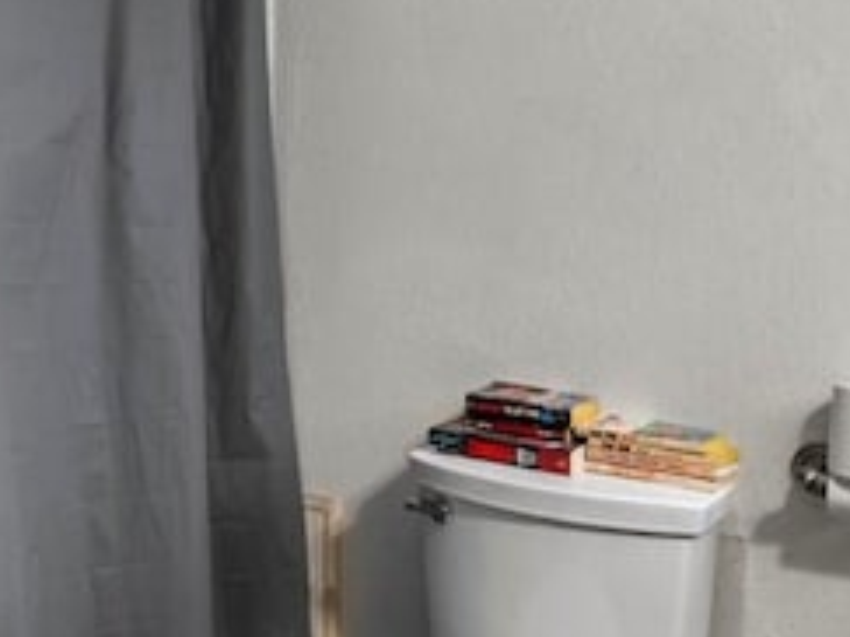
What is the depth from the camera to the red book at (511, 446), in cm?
144.0
